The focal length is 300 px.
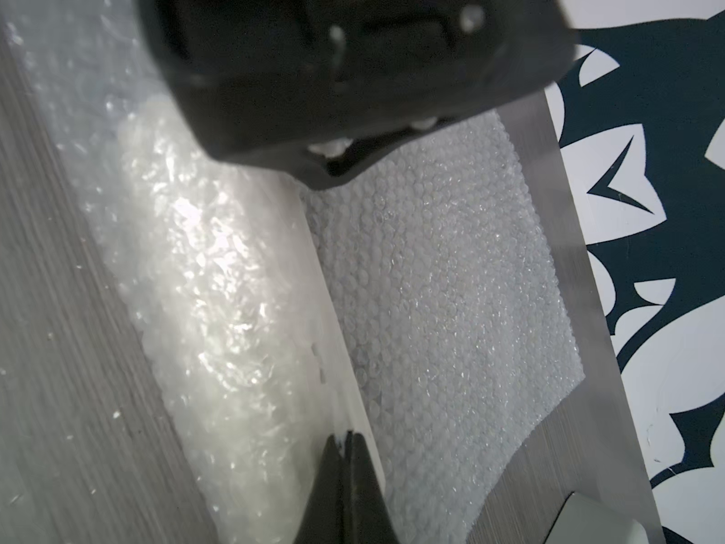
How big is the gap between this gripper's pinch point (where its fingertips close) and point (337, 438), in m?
0.005

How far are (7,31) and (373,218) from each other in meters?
0.169

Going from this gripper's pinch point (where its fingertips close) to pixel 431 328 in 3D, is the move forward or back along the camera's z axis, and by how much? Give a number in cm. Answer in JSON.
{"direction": "forward", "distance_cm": 11.3}

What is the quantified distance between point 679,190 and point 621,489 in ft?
1.020

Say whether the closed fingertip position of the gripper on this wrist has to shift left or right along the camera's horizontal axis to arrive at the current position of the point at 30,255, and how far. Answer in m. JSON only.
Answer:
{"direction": "left", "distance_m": 0.115}

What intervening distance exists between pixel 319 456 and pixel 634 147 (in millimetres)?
471

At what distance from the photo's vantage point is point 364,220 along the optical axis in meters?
0.187

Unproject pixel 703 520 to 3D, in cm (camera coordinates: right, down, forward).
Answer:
(43.0, 29.2, 40.1)

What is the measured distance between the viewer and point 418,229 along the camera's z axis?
0.702ft

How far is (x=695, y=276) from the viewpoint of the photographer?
358mm

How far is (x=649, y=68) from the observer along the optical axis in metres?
0.348

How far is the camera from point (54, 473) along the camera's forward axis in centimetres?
9.9

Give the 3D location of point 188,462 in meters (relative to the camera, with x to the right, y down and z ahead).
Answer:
(-0.071, 0.072, 0.120)

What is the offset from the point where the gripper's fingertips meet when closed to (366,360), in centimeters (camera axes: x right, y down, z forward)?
(0.5, -0.4, 7.9)

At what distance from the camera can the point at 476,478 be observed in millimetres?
210

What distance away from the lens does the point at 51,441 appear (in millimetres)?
100

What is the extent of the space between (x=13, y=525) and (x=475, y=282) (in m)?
0.259

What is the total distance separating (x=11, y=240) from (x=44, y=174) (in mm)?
25

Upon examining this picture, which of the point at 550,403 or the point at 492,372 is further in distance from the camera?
the point at 550,403

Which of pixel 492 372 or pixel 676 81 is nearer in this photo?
pixel 492 372

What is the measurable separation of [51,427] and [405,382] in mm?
160

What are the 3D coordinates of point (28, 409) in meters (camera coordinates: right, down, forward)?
(-0.114, 0.044, 0.098)

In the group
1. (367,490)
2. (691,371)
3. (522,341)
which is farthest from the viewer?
(691,371)

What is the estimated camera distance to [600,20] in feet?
1.213

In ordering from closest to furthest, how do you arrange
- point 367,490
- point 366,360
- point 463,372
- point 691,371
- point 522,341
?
point 367,490, point 366,360, point 463,372, point 522,341, point 691,371

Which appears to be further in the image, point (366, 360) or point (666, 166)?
point (666, 166)

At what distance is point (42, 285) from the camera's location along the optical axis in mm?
104
